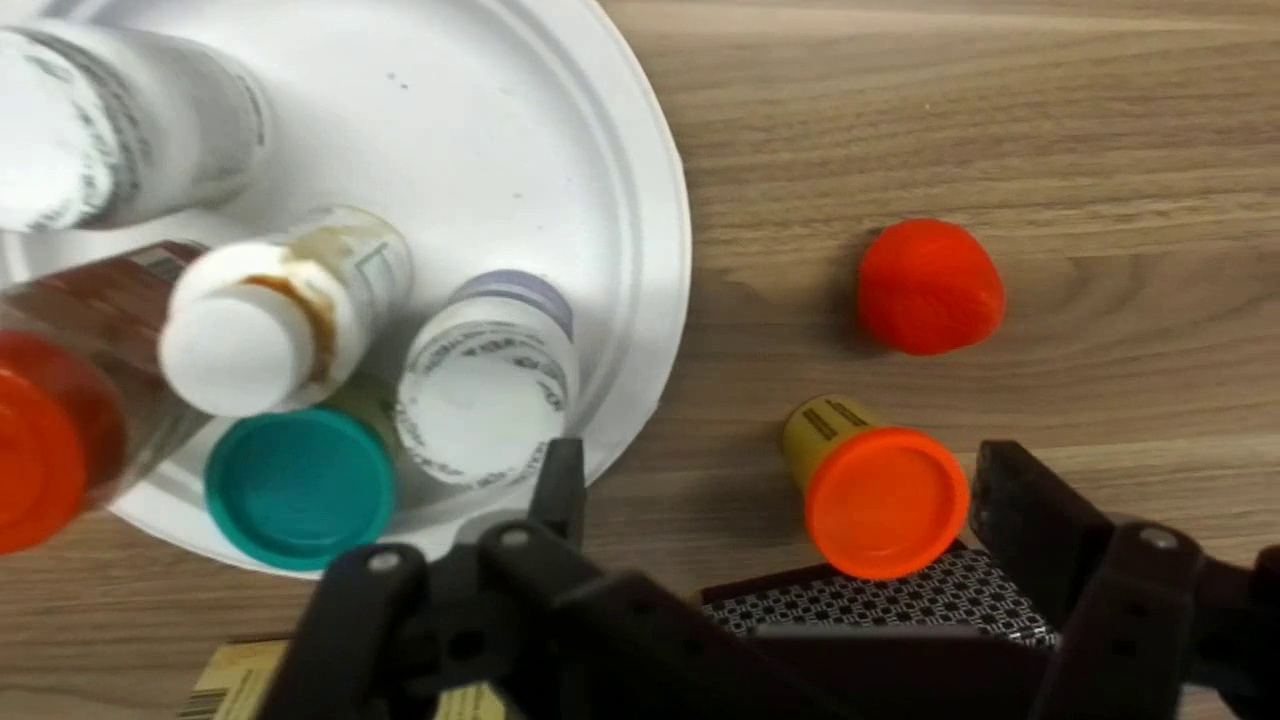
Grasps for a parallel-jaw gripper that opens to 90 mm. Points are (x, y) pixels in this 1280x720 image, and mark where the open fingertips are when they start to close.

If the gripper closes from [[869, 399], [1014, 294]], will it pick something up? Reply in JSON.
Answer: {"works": false, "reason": "slips"}

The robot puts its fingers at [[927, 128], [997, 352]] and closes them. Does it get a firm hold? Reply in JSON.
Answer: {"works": false, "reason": "slips"}

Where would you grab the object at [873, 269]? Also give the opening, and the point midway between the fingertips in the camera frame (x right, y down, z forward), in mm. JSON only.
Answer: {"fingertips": [[861, 166], [957, 376]], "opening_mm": 84, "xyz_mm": [91, -30, 248]}

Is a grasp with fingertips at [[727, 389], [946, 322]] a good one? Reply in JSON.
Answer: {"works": false, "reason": "slips"}

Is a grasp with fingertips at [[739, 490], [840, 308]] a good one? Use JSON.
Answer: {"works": false, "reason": "slips"}

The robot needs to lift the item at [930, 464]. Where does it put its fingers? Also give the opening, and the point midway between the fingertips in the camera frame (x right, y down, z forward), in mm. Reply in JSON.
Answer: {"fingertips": [[769, 528], [936, 399]], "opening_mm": 73, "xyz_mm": [73, 35, 256]}

